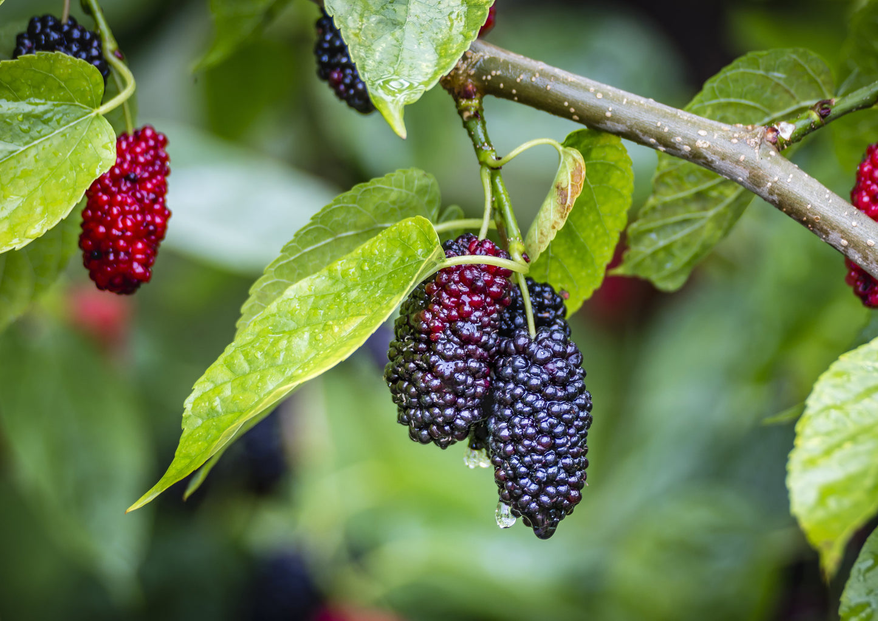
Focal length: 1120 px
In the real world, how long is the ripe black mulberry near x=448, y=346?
Around 26 mm, longest side.

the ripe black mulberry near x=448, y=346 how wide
About 12 mm across.

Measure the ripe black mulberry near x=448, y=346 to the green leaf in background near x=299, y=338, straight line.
18 mm or so.

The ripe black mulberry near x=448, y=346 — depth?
About 132 mm.

